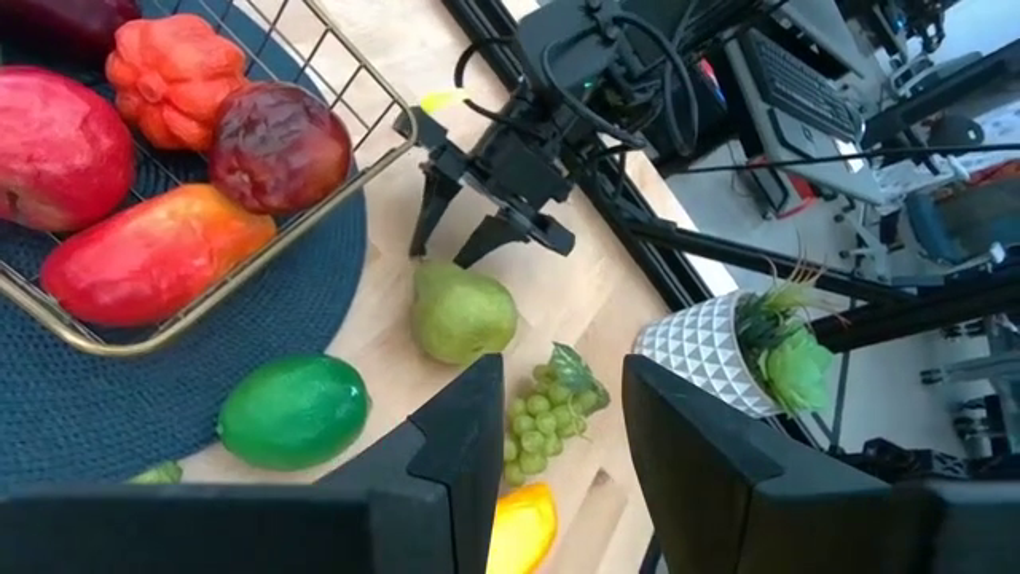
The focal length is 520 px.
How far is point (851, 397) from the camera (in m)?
3.027
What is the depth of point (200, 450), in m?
0.299
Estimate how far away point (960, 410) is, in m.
4.137
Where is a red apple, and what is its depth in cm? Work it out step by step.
Pixel: (66, 136)
Edge pixels: (66, 78), (66, 230)
Span in pixels = 230 - 78 = 152 px
Actual span: about 7.6 cm
Depth = focal length * actual span / span in pixels = 520 * 7.6 / 152 = 26.0 cm
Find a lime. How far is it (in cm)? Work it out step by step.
Pixel: (298, 404)
Edge pixels: (293, 357), (293, 469)
Span in pixels = 469 - 357 = 112 px
Actual span: about 6.3 cm
Depth = focal length * actual span / span in pixels = 520 * 6.3 / 112 = 29.2 cm
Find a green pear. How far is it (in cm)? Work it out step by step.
Pixel: (466, 310)
Edge pixels: (411, 310), (516, 319)
Span in pixels = sqrt((516 - 411)^2 + (319 - 310)^2) = 105 px
Actual span: about 8.0 cm
Depth = focal length * actual span / span in pixels = 520 * 8.0 / 105 = 39.6 cm
